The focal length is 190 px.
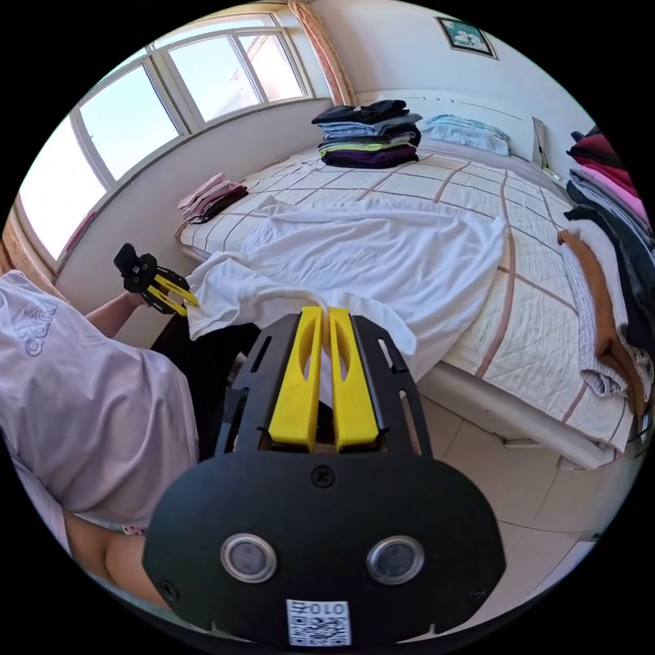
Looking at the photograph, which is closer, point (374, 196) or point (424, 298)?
point (424, 298)

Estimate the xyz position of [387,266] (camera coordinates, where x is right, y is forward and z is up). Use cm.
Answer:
(9.6, 29.1, 10.7)

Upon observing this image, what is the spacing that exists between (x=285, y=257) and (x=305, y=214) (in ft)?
0.406

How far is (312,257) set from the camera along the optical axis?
363 mm

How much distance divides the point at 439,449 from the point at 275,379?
81.8 centimetres

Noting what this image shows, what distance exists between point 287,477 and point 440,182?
2.379 feet

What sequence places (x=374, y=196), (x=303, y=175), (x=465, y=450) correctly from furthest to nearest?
(x=303, y=175)
(x=465, y=450)
(x=374, y=196)

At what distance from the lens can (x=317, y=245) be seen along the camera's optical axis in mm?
359

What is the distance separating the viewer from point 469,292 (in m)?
0.229

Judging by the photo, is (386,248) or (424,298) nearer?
(424,298)

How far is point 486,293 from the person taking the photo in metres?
0.221

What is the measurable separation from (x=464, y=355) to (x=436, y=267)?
0.467ft

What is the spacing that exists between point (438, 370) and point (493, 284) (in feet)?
0.557

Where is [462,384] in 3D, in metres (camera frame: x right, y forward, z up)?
(0.229, 0.275, -0.089)

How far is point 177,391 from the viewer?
288 mm

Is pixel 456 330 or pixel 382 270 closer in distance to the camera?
pixel 456 330

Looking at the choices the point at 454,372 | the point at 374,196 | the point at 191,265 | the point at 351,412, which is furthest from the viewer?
the point at 191,265

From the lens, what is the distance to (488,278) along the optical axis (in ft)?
0.743

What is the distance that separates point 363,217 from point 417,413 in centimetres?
38.4

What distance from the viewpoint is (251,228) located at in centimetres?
50.0

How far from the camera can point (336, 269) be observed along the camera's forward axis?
0.333m

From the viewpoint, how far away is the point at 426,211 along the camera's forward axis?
0.325 meters

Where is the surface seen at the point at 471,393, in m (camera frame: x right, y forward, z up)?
(0.248, 0.269, -0.105)
